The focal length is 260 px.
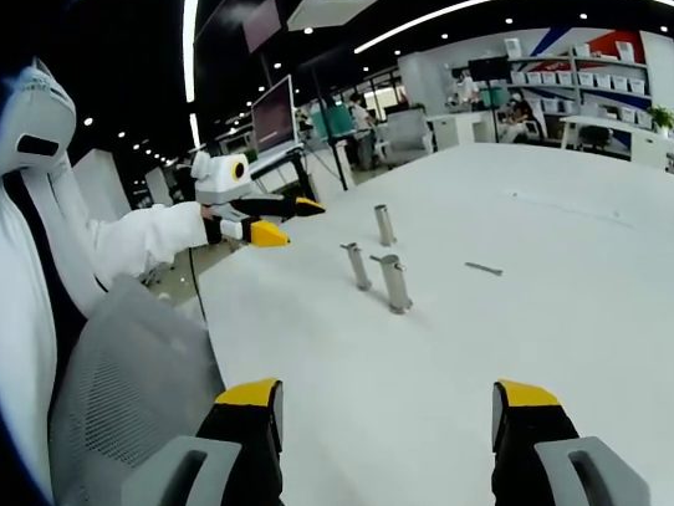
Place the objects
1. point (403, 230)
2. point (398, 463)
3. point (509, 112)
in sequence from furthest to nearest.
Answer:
point (509, 112)
point (403, 230)
point (398, 463)

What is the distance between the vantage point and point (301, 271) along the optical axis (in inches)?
17.14

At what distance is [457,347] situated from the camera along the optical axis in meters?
0.211

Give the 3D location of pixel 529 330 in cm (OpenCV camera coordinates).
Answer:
(17.6, 7.0, 19.1)

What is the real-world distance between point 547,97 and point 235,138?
6180 millimetres

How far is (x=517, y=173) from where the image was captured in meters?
0.545

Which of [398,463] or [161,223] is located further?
[161,223]

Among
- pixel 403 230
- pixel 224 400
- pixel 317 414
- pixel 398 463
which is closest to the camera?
pixel 224 400

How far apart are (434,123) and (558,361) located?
11.940 ft

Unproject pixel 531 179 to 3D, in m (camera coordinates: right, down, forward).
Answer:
(0.451, -0.185, 0.486)

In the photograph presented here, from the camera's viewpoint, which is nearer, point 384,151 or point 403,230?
point 403,230

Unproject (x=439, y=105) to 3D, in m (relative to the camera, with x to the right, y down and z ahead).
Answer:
(1.993, -3.108, 4.566)

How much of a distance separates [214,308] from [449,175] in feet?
2.125

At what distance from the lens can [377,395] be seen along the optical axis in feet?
0.651

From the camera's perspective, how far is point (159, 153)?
4.364 m

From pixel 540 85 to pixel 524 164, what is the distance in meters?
4.985

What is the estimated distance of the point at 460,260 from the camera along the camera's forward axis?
322 mm

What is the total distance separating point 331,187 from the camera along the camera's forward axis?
227.6cm

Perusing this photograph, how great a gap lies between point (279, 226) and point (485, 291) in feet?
1.817

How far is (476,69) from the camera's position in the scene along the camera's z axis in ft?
8.906

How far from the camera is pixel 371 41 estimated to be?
422.0 cm

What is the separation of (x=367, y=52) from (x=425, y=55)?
1.269m

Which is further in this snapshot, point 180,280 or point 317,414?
point 180,280
